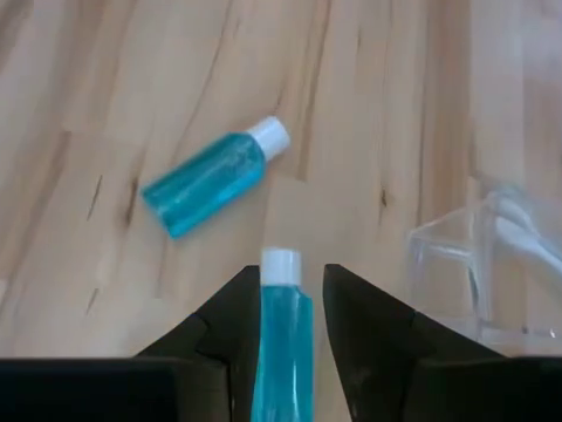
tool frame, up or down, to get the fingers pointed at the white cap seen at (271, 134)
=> up
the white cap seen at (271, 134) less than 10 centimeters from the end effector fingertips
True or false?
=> false
